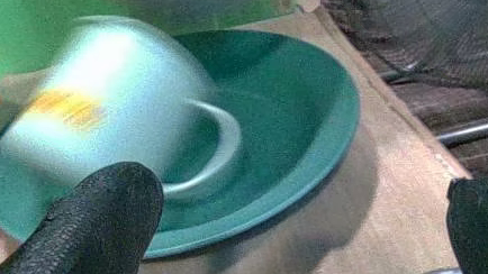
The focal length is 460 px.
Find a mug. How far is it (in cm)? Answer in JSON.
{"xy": [124, 96], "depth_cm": 21.6}
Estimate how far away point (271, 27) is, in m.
0.450
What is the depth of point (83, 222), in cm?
7.0
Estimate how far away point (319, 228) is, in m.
0.241
